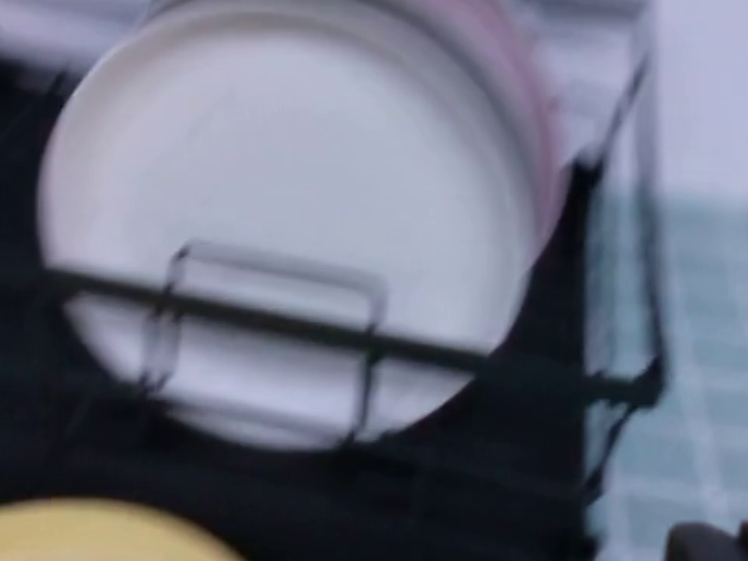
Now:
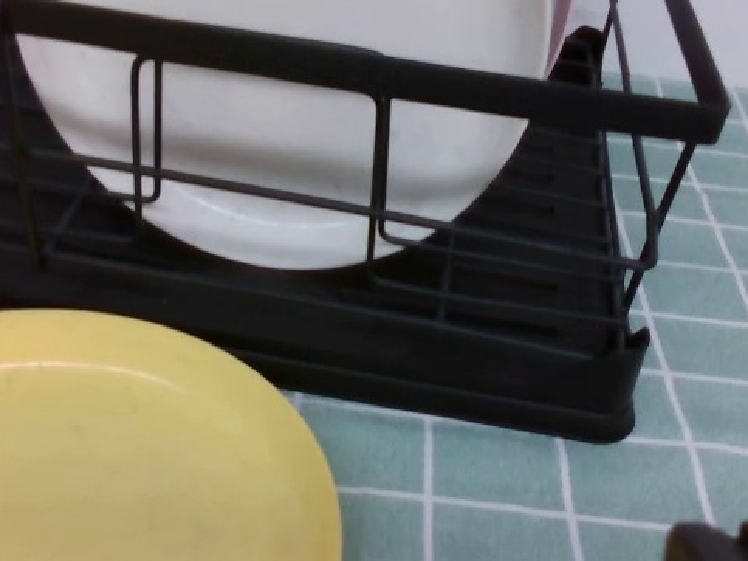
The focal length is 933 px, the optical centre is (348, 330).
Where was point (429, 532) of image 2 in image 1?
out of view
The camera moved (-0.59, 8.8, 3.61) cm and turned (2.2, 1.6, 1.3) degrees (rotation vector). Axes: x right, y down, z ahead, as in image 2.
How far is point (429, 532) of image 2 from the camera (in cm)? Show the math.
In image 1: out of view, so can't triangulate
Depth by eye ≈ 31.2 cm
